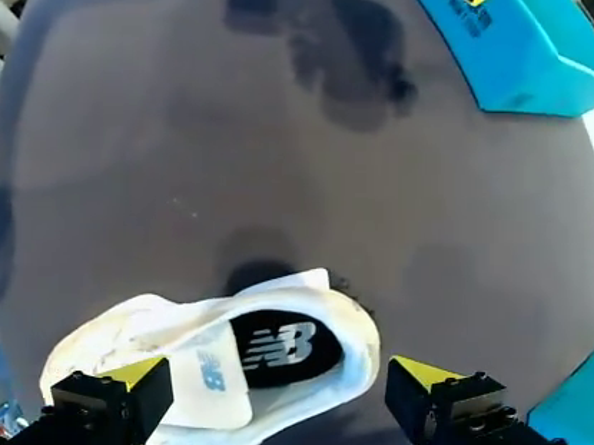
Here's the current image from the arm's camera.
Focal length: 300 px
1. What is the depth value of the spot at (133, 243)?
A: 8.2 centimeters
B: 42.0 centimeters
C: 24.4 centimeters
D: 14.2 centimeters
C
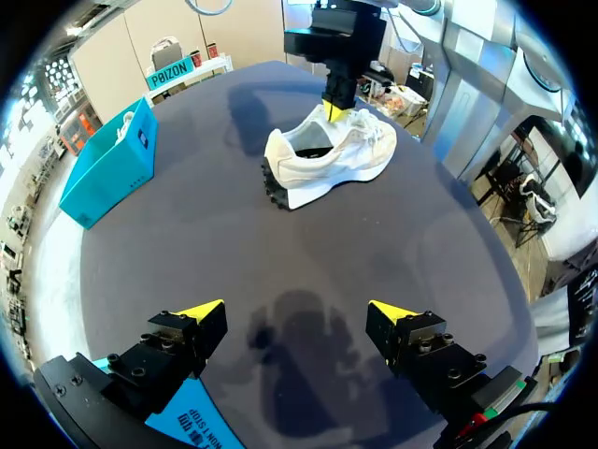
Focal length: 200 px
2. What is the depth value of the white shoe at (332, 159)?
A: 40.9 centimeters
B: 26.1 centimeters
B
